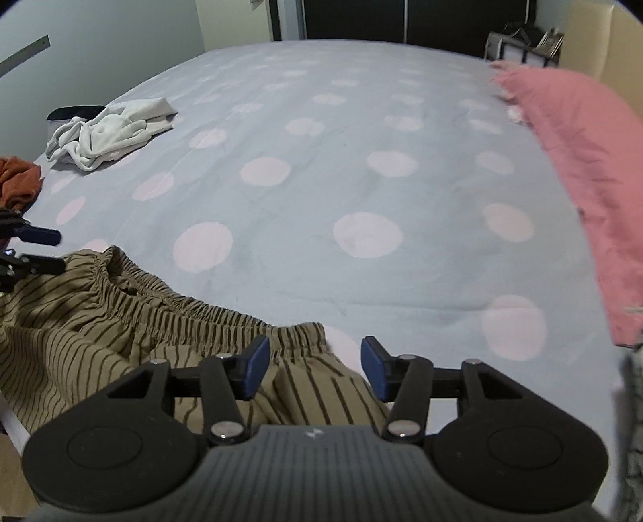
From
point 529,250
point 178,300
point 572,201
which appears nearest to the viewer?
point 178,300

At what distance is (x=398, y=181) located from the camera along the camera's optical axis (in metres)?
0.367

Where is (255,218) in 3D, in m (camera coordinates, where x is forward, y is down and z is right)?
(0.336, -0.059, -0.072)

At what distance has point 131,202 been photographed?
37.9 centimetres

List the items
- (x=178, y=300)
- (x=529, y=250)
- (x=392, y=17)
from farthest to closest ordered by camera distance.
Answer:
(x=392, y=17), (x=529, y=250), (x=178, y=300)

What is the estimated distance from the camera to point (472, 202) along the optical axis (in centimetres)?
33.7

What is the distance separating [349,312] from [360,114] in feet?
1.377

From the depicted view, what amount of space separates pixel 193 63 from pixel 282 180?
1257mm

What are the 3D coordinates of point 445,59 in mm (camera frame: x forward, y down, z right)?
(902, -842, 505)

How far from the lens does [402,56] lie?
88.1cm

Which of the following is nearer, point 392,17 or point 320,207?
point 320,207

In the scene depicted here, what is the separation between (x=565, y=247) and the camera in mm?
284

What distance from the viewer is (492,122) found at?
503 mm

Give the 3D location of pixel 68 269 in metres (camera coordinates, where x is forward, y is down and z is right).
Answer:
(0.241, -0.001, -0.270)

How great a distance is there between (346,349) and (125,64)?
95.30 inches

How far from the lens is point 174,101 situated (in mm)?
689

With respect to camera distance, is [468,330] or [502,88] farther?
[502,88]

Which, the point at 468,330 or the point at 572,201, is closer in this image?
the point at 468,330

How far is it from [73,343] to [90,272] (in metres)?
0.120

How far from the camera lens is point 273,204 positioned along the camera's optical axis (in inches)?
13.75

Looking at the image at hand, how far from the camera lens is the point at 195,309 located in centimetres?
22.0

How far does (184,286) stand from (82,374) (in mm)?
147

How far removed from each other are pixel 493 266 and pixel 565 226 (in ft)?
0.558
